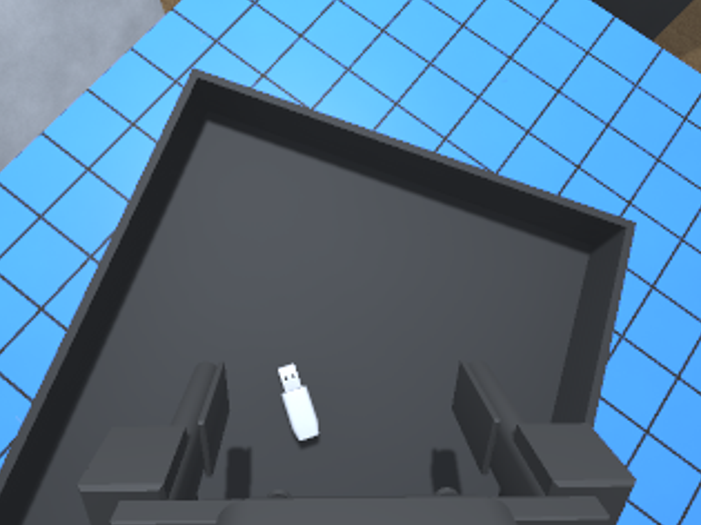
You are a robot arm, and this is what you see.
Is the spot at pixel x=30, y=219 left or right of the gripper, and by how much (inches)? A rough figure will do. left by 6in
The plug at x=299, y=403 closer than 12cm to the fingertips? yes
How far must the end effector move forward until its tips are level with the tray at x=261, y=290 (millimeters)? around 83mm
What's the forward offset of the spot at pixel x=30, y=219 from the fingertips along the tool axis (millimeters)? around 104mm
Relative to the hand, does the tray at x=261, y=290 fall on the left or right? left
